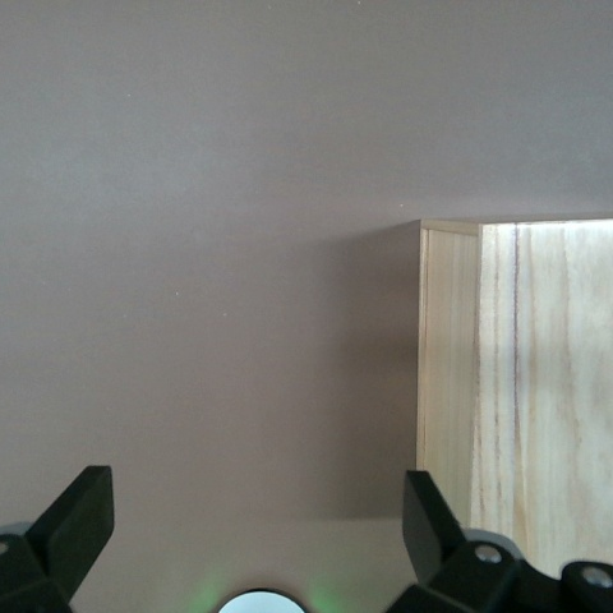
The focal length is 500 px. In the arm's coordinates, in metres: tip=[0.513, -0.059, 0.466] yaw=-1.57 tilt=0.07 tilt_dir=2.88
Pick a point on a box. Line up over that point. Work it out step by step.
Box: at (567, 382)
Where the gripper would land: (289, 302)
Gap right in the image: about 0.246 m
Gap up in the image: about -0.045 m
Image right, in the arm's axes = (cos(yaw), sin(yaw)) = (cos(-1.57), sin(-1.57)) = (0.001, -1.000)
Image up, in the arm's axes = (-sin(yaw), cos(yaw)) = (1.000, 0.001)
Move = gap right * image right + gap up * image up = 0.246 * (0.001, -1.000) + (-0.045) * (1.000, 0.001) = (-0.045, -0.246) m
New position = tip + move = (0.513, -0.059) + (-0.045, -0.246) = (0.468, -0.305) m
Length of the move = sqrt((-0.045)^2 + (-0.246)^2) = 0.250 m
Lined up before the move (within 0.02 m)? 0.250 >= 0.02, so no
